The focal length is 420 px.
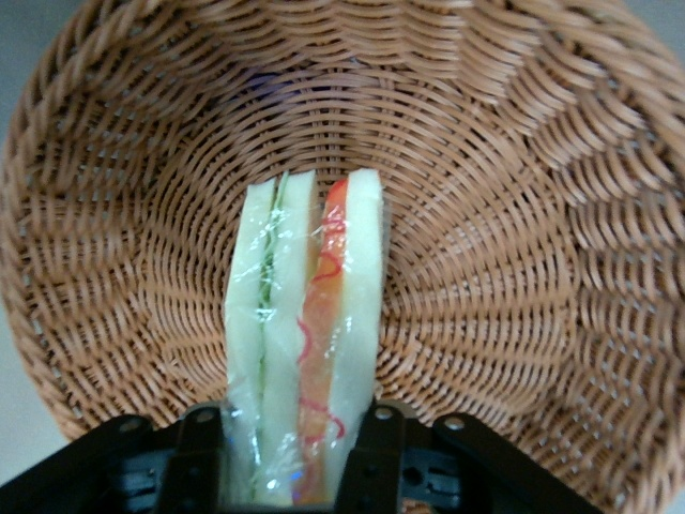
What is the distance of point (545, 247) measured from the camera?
0.173 metres

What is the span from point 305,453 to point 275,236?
6.8cm

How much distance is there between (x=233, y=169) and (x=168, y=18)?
0.214ft

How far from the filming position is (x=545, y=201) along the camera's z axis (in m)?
0.169

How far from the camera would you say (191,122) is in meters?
0.187

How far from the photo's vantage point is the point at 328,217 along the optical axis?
13.8 cm

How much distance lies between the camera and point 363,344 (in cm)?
12.3

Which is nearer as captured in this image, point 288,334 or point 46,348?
point 288,334

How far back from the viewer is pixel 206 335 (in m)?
0.222

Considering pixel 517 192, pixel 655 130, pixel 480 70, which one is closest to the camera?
pixel 655 130

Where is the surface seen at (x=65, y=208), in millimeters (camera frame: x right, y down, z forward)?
(-122, -24, 180)

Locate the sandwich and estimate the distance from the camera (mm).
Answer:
(310,321), 125 mm

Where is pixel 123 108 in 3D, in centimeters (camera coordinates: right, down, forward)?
(-9.0, -6.2, 16.7)

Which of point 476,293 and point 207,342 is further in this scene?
point 207,342

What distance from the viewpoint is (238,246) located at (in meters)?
0.140

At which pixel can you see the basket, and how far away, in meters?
(513,214), 0.171 meters

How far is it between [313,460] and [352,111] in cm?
13.2

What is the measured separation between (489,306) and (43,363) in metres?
0.209

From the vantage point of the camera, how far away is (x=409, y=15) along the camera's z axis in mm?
139
